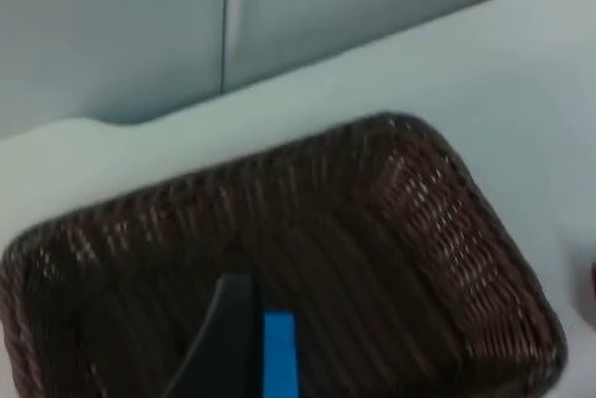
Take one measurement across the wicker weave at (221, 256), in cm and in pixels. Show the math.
Real span ~ 30.1 cm
Endpoints: (4, 256), (519, 256)
Span in the image = 519 - 4 = 515 px
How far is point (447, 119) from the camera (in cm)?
57.2
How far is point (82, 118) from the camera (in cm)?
57.2
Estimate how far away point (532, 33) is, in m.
0.618
